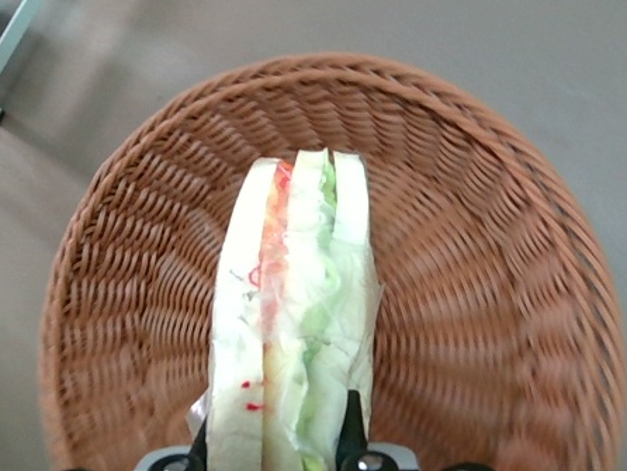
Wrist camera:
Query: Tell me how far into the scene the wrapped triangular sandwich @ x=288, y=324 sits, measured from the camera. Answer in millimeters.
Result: around 154 mm
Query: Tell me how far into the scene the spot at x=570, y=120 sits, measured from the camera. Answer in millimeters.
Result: around 293 mm
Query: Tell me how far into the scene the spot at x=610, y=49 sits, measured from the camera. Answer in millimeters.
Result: around 291 mm
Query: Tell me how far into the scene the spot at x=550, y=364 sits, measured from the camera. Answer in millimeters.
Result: around 250 mm
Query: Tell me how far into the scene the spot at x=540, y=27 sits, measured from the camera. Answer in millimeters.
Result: around 304 mm
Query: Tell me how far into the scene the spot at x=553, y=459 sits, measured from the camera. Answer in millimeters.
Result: around 235 mm
